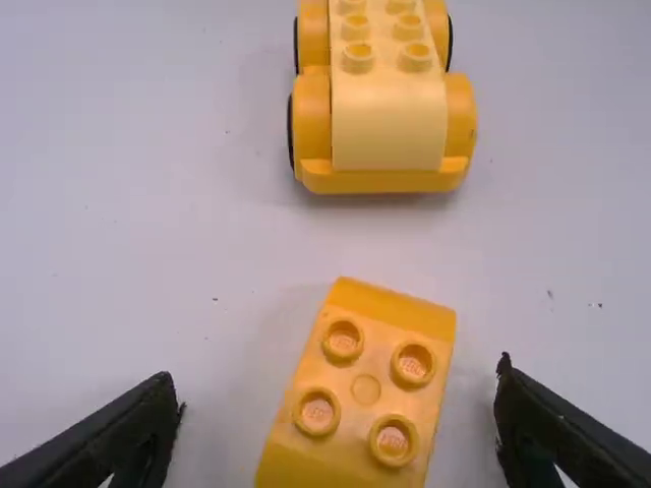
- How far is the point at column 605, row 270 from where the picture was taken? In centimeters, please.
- About 12.2 centimeters.
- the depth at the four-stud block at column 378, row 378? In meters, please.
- About 0.084 meters.
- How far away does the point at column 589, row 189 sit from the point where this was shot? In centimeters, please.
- About 13.9 centimeters.
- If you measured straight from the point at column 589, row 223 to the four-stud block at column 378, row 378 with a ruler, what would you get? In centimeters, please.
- About 9.7 centimeters.
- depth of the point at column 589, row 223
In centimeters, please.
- About 13.2 centimeters.
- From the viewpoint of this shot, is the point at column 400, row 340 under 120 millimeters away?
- Yes.
